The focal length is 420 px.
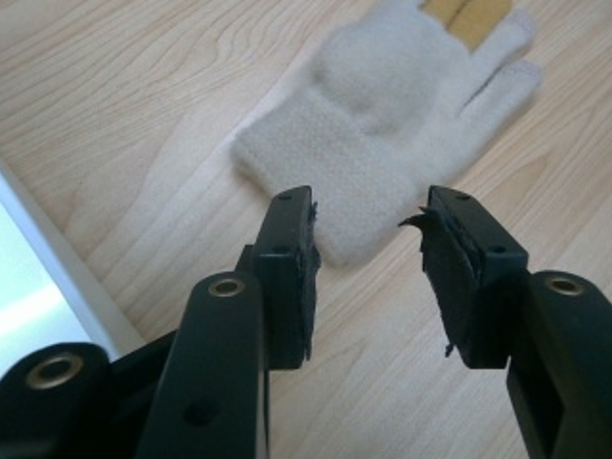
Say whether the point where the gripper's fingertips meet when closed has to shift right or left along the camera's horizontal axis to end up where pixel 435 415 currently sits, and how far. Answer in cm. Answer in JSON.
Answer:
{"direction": "right", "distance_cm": 3.4}

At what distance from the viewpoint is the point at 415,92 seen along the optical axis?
197mm

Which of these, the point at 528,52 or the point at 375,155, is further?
the point at 528,52

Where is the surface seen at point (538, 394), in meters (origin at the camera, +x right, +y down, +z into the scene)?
(0.040, 0.029, 0.068)

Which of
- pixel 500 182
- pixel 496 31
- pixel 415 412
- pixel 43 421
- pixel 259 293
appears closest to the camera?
pixel 43 421

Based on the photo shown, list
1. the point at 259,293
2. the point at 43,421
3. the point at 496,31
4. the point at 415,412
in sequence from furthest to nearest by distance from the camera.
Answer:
the point at 496,31
the point at 415,412
the point at 259,293
the point at 43,421

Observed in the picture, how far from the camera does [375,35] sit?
7.57 inches

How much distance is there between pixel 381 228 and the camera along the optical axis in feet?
0.60

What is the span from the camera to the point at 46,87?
201mm

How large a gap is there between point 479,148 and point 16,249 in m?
0.21

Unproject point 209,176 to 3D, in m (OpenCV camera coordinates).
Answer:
(-0.043, -0.024, 0.194)

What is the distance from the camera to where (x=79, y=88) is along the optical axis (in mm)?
202

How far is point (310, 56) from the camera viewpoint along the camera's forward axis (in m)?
0.22

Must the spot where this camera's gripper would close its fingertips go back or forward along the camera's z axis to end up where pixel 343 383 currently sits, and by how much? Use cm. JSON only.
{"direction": "forward", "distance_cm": 6.0}

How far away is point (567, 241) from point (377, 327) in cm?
11.0

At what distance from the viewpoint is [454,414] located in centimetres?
17.0

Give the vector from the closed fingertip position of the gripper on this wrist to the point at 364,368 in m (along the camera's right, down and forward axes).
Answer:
(0.005, 0.056, 0.063)

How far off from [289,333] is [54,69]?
0.19 meters

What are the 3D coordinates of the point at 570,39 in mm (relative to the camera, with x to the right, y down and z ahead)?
(167, -120, 247)

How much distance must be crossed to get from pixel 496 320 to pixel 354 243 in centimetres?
10.1

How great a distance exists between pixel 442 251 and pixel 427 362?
9.7 cm

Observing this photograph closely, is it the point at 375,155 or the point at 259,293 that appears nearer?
the point at 259,293

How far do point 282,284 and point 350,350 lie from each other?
0.10 metres

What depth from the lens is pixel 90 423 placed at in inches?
2.25

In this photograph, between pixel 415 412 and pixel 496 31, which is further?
pixel 496 31

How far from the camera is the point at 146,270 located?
0.18 metres

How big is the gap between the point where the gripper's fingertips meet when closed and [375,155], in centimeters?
8.6
